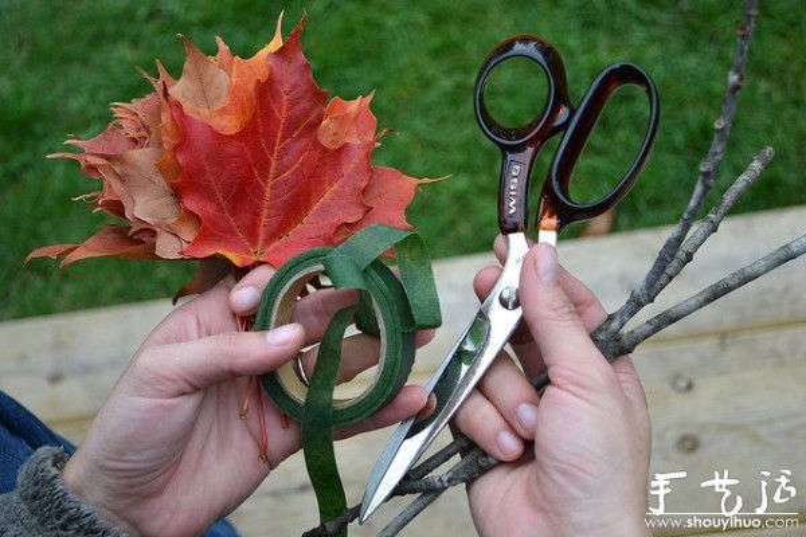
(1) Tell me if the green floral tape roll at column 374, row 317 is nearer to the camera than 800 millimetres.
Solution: yep
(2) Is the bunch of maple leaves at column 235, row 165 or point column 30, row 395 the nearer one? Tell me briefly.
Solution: I'd say the bunch of maple leaves at column 235, row 165.
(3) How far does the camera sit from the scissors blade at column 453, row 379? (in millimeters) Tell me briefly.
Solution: I'd estimate 550 millimetres.
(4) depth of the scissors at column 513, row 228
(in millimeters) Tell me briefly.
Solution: The camera is 552 millimetres from the scissors at column 513, row 228.
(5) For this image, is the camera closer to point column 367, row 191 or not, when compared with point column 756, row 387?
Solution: yep
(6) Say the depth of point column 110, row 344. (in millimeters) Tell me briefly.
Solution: Looks like 721 millimetres.
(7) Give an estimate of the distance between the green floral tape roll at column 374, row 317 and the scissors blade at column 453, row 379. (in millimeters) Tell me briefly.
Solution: They're about 41 millimetres apart.
